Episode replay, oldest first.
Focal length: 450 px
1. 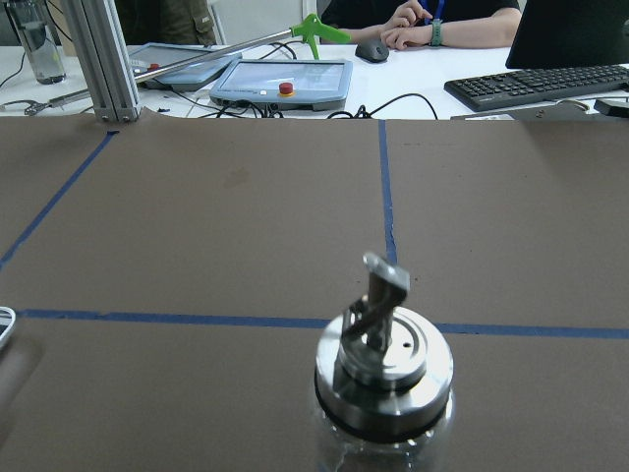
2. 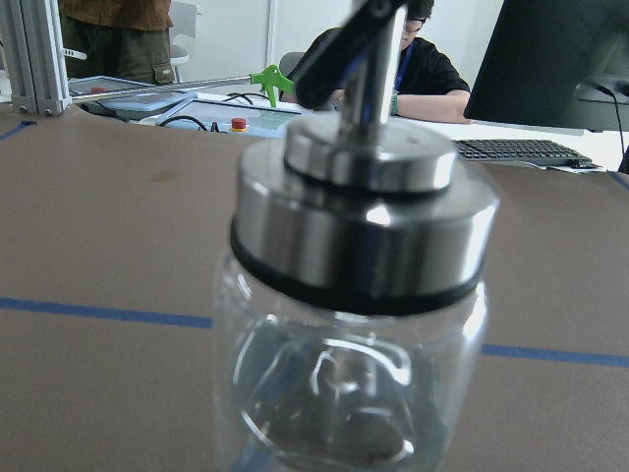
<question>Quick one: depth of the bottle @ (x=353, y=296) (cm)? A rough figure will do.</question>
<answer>Measured from the camera, the bottle @ (x=353, y=296) is 20 cm away.</answer>
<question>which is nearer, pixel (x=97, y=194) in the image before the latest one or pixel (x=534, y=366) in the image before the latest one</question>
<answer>Of pixel (x=97, y=194) in the image before the latest one and pixel (x=534, y=366) in the image before the latest one, the shallower in depth is pixel (x=534, y=366) in the image before the latest one.</answer>
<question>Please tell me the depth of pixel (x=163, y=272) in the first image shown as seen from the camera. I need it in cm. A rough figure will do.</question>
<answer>The picture puts pixel (x=163, y=272) in the first image shown at a depth of 45 cm.</answer>
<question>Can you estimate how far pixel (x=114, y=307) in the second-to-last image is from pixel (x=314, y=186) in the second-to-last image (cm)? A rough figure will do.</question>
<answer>The vector from pixel (x=314, y=186) in the second-to-last image to pixel (x=114, y=307) in the second-to-last image has a length of 26 cm.</answer>
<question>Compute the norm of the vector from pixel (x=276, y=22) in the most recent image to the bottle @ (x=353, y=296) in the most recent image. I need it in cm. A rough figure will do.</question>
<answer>In the real scene, pixel (x=276, y=22) in the most recent image and the bottle @ (x=353, y=296) in the most recent image are separated by 240 cm, point to point.</answer>
